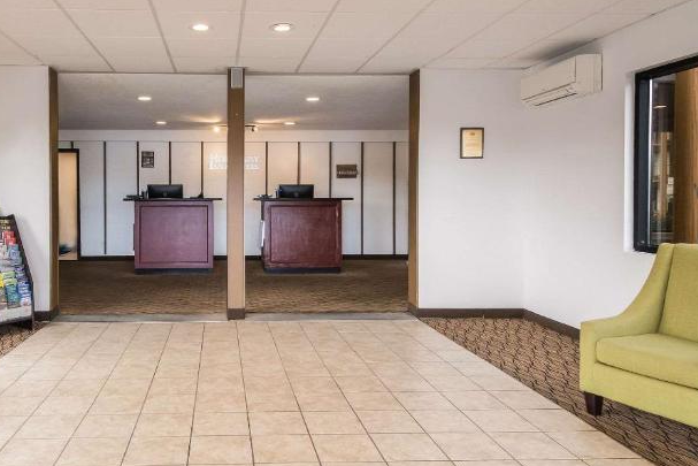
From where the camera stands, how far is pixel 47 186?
6216mm

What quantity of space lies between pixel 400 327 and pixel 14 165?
15.2 feet

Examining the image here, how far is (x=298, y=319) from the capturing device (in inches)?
269

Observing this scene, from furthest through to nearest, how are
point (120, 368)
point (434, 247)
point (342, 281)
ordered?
point (342, 281) → point (434, 247) → point (120, 368)

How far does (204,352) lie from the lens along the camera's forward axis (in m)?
5.25

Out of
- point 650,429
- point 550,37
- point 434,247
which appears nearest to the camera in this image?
point 650,429

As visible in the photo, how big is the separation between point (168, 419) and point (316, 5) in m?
3.21

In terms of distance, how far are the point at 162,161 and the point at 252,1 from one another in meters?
8.50

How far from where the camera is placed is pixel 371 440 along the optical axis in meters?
3.48

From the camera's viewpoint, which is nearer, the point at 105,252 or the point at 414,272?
the point at 414,272

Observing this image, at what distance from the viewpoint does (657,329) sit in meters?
4.40

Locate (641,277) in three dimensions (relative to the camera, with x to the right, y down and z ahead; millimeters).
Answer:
(2447, 375, 5511)

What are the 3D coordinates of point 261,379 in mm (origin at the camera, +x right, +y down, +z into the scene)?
(-685, 1120, 4547)

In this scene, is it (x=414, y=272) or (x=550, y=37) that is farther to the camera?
(x=414, y=272)

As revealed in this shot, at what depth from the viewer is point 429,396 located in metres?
4.31

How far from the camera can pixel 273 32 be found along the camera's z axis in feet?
17.3

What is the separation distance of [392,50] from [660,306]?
331 centimetres

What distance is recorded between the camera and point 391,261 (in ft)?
42.8

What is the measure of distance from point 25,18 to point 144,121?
21.3 feet

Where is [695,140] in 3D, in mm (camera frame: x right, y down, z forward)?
(2986, -817, 5704)

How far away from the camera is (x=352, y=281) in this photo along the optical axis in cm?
1001

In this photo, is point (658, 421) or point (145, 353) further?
point (145, 353)

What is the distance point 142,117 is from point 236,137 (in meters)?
4.60
